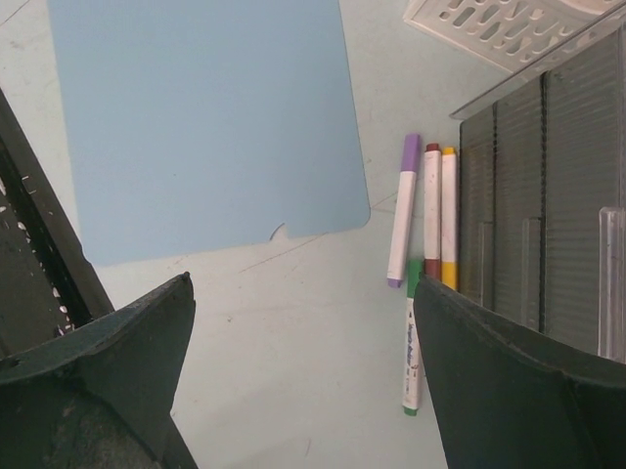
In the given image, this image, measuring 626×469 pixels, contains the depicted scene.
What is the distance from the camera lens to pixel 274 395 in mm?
325

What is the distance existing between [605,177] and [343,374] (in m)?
0.22

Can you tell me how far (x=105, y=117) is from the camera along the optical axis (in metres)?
0.31

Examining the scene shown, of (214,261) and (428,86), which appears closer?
(214,261)

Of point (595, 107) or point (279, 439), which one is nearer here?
point (595, 107)

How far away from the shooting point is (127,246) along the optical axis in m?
0.31

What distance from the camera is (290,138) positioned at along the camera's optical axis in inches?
12.99

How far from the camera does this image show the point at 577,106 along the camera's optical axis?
217 mm

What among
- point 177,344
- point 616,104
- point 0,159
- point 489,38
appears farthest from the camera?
point 489,38

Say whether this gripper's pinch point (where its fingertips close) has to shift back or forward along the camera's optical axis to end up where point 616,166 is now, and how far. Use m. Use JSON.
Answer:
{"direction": "forward", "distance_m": 0.042}

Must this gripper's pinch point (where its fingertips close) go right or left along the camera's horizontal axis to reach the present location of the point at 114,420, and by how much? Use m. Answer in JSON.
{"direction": "left", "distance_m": 0.037}

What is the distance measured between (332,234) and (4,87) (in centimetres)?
26.4

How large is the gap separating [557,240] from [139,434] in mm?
219

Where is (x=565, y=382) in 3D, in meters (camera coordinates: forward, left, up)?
(0.063, -0.038, -0.022)

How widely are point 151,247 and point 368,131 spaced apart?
0.628ft

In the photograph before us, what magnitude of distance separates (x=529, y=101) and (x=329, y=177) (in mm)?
147

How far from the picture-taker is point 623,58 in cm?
19.1

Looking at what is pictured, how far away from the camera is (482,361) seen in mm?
92

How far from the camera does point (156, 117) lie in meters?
0.32

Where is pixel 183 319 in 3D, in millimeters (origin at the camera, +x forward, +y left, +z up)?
(133, 41, -27)

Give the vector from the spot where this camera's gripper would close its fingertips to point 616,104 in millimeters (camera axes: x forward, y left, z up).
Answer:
(43, -142, 77)

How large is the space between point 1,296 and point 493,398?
1.089ft

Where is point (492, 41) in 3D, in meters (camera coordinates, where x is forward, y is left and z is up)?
(0.332, -0.141, 0.152)

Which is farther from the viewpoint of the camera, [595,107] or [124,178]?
[124,178]

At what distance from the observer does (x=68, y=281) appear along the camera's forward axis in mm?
307

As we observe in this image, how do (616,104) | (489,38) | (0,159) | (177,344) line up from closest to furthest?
1. (177,344)
2. (616,104)
3. (0,159)
4. (489,38)

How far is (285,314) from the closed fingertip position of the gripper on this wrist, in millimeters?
185
